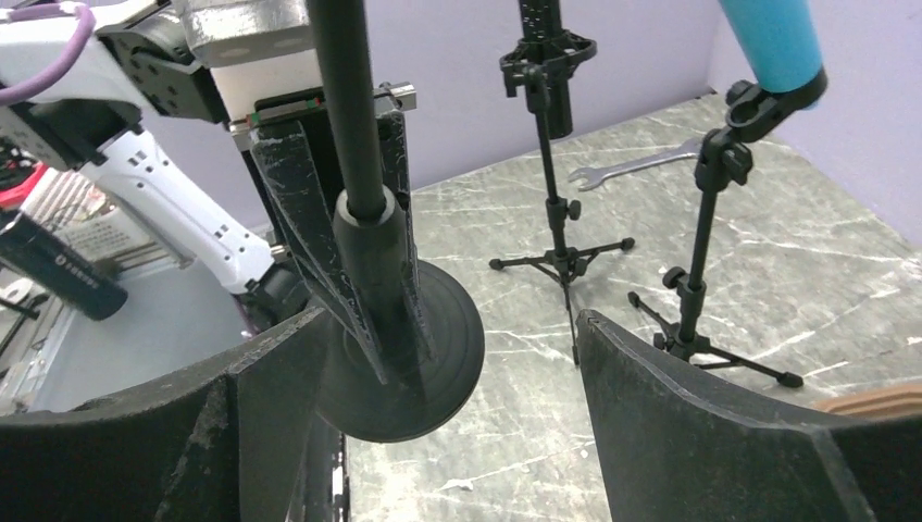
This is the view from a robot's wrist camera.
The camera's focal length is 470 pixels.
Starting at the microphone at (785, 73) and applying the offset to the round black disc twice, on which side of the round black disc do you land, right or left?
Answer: left
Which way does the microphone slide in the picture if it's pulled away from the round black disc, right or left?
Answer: right
